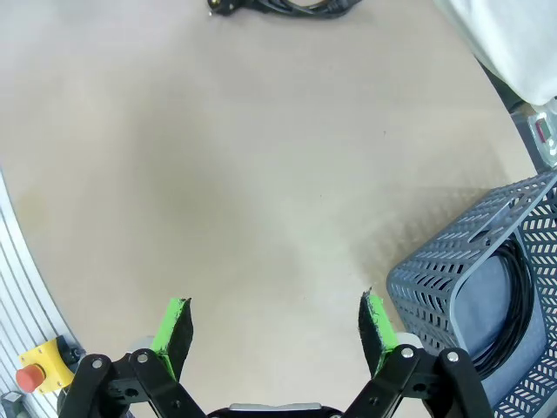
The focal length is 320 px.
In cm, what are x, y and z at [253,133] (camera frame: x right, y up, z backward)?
(-2.4, 8.0, -29.6)

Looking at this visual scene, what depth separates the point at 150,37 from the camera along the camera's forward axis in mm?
290

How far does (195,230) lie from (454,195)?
28.0 centimetres

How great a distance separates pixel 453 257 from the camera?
0.219m

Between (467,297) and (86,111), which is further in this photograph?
(467,297)

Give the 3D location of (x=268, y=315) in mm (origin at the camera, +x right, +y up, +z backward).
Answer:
(-10, -94, -289)

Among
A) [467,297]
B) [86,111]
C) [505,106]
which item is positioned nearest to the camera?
[86,111]

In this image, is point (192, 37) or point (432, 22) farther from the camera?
point (432, 22)

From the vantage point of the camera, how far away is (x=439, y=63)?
0.324 metres

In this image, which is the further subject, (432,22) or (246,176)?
(432,22)

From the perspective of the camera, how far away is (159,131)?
0.941ft

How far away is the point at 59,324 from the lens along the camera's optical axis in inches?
15.53

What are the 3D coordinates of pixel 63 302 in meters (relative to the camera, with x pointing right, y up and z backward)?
(-0.225, -0.090, -0.267)

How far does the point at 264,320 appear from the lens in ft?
0.946

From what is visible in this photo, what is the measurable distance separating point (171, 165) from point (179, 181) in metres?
0.018

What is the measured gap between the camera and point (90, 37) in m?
0.282

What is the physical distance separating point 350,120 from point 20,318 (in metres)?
0.587

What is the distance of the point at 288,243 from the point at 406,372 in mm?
216

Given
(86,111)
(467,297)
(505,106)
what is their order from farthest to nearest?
(505,106), (467,297), (86,111)

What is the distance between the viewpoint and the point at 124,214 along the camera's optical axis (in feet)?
0.917

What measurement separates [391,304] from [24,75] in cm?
51.1

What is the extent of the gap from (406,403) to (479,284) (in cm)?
16.4

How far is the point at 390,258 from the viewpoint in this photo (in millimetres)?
304
